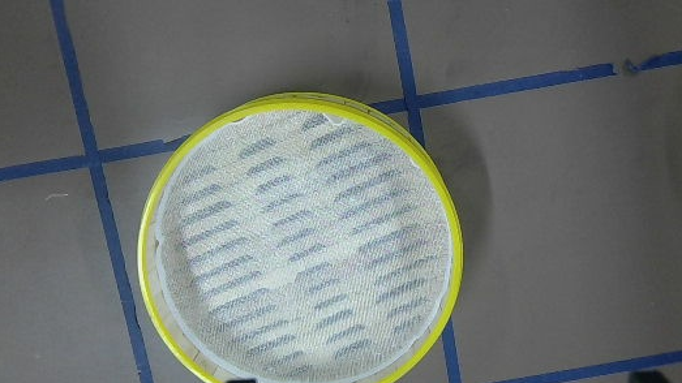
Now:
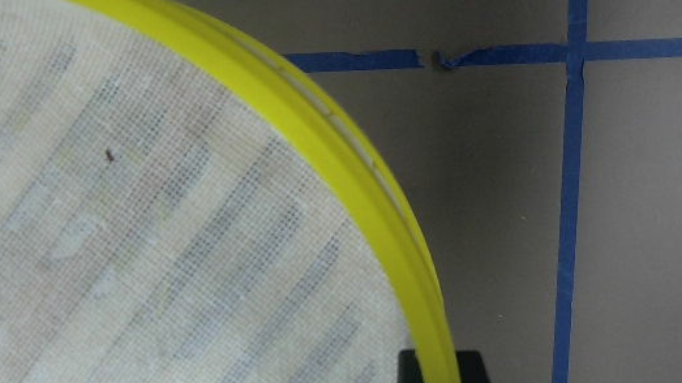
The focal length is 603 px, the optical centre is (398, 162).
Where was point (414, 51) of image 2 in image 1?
[610, 64]
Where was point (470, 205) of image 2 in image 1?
[660, 169]
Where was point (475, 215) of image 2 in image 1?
[664, 177]
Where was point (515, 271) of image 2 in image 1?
out of view
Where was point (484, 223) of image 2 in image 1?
[672, 182]
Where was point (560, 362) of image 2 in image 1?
out of view
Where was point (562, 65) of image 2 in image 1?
out of view
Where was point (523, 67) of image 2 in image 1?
out of view
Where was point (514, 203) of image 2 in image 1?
out of view
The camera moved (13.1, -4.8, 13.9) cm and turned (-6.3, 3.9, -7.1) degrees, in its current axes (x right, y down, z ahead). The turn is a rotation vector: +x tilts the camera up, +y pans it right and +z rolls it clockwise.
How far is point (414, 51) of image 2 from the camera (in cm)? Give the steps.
Same point in image 1: (610, 64)
Lens distortion: small
Corrected for the turn = (610, 64) rotated by (6.3, -3.9, 7.1) degrees = (583, 22)
Parallax in x = 583 − 414 = 169 px
Pixels from centre = 583 − 398 = 185 px
Depth = (focal length × move right − pixels from centre × move ahead) ÷ parallax = (603 × 13.1 − 185 × 13.9) ÷ 169 = (7899.3 − 2571.5) ÷ 169 = 5327.8 ÷ 169 = 31.5 cm
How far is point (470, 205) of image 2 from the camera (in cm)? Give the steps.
Same point in image 1: (660, 169)
Lens distortion: small
Corrected for the turn = (660, 169) rotated by (6.3, -3.9, 7.1) degrees = (614, 132)
Parallax in x = 614 − 470 = 144 px
Pixels from centre = 614 − 398 = 216 px
Depth = (focal length × move right − pixels from centre × move ahead) ÷ parallax = (603 × 13.1 − 216 × 13.9) ÷ 144 = (7899.3 − 3002.4) ÷ 144 = 4896.9 ÷ 144 = 34.0 cm
